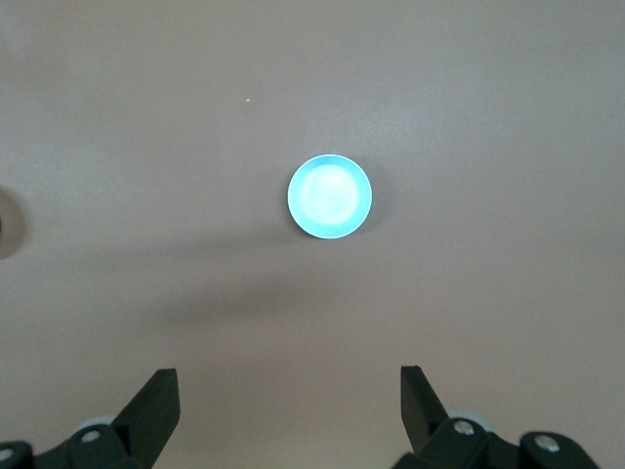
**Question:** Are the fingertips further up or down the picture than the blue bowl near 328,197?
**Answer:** down

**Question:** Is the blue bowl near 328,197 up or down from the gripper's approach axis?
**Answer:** up

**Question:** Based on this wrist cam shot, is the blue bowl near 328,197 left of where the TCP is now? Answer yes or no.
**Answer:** no

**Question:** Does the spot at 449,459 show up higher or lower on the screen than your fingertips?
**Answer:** lower

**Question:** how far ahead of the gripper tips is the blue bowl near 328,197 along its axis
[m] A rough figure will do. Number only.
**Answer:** 0.42

